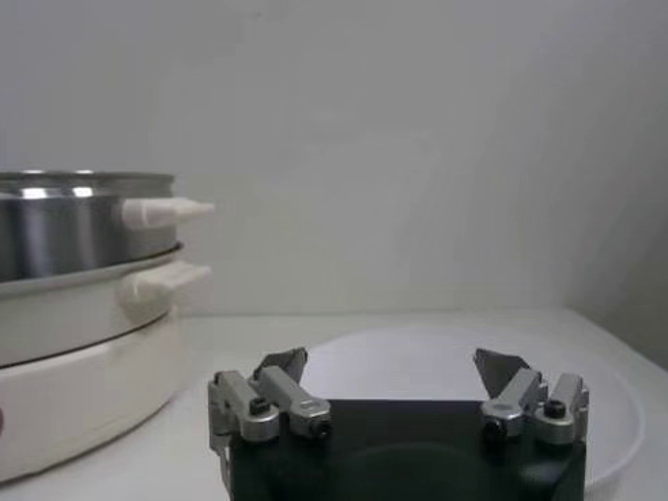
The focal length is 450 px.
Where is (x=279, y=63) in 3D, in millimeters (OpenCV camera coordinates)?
(-81, -284, 686)

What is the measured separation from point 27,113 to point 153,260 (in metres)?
0.517

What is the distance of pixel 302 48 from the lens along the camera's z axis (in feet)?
2.227

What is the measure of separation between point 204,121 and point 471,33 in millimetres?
430

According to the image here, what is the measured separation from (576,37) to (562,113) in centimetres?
11.2

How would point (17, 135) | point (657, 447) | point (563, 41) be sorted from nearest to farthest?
1. point (657, 447)
2. point (563, 41)
3. point (17, 135)

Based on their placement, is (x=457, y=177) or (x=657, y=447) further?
(x=457, y=177)

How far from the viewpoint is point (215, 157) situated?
717 mm

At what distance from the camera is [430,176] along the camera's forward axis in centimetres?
69.6

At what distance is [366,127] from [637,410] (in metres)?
0.518

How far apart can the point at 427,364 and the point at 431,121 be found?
0.380 meters

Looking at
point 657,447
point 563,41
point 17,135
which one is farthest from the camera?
point 17,135

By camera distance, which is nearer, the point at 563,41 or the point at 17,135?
the point at 563,41

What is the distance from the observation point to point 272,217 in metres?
0.725

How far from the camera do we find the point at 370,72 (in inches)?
26.62

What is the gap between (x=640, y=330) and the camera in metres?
0.717

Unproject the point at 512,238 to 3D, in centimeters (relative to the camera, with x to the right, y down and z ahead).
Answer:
(29.1, -1.9, 70.4)

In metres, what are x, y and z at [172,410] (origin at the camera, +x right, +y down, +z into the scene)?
(-0.155, 0.154, 0.442)

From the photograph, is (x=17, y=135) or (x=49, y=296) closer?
(x=49, y=296)

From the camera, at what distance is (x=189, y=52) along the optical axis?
0.697 meters

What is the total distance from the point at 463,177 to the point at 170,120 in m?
0.467

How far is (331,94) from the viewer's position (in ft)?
2.251

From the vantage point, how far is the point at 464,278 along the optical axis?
2.362 ft
